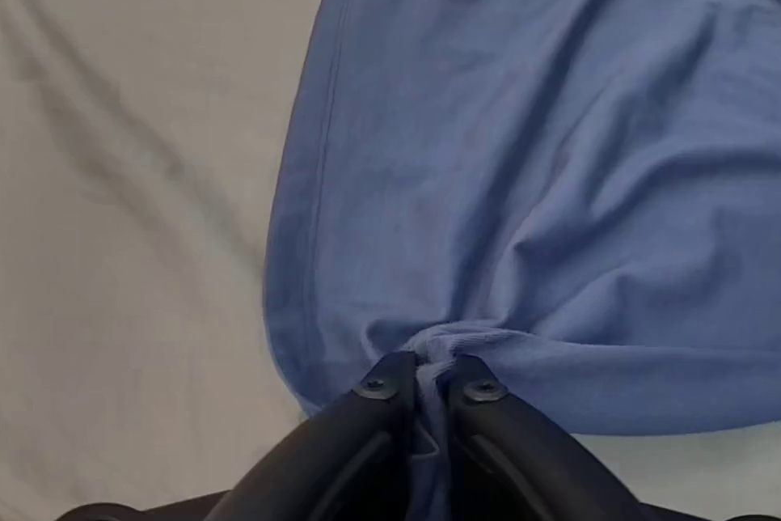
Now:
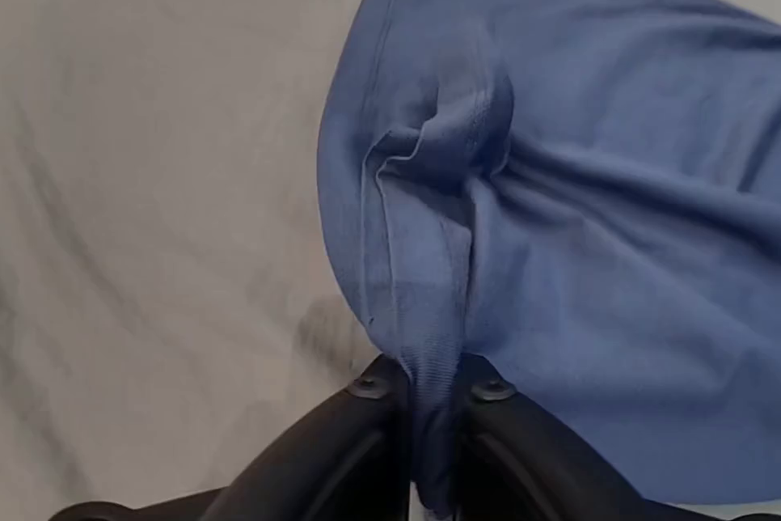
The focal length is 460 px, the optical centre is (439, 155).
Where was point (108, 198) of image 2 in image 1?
[194, 27]
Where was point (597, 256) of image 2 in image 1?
[507, 13]
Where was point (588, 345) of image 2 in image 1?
[507, 46]
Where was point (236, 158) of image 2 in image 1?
out of view
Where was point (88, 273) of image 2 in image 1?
[185, 59]
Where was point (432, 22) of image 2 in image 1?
out of view
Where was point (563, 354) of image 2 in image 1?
[492, 49]
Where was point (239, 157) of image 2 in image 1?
out of view
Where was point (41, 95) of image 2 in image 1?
out of view
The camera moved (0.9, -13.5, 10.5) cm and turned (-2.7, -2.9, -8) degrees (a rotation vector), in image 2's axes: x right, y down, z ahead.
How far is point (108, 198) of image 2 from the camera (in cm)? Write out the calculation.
Same point in image 1: (194, 27)
Lens distortion: too large to triangulate
Depth ≈ 16.4 cm
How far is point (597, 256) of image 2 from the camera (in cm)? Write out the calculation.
Same point in image 1: (507, 13)
Lens distortion: too large to triangulate
Depth ≈ 17.0 cm
